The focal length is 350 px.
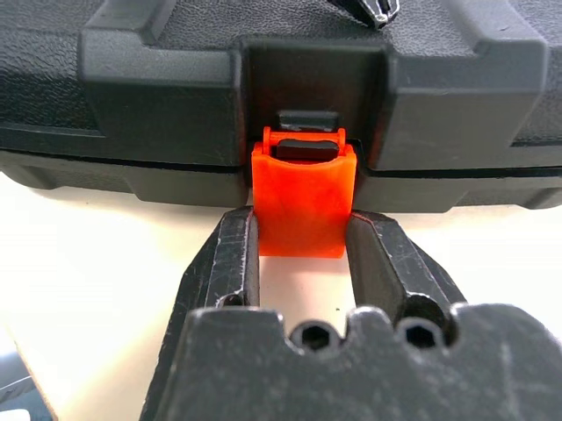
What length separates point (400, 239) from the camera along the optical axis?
0.261ft

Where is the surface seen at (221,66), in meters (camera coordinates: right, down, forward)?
(-0.013, -0.032, 0.078)

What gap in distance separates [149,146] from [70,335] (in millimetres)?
68

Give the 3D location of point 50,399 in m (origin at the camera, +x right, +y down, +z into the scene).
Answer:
(-0.065, 0.054, 0.099)

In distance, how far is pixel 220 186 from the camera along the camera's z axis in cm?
10.3

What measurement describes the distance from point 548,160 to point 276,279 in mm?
85

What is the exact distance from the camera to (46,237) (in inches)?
5.03

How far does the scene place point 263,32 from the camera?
0.275ft

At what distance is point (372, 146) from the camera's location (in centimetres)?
9.0

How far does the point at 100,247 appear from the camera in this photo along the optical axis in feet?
0.414

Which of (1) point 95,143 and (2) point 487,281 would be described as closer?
(1) point 95,143

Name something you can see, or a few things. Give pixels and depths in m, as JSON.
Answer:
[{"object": "small orange latch", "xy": [301, 206], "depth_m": 0.098}]

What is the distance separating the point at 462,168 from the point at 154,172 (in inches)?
3.37

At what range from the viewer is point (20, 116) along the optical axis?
0.298 feet

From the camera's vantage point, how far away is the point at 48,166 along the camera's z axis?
0.346 ft

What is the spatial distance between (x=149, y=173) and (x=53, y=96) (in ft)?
0.098
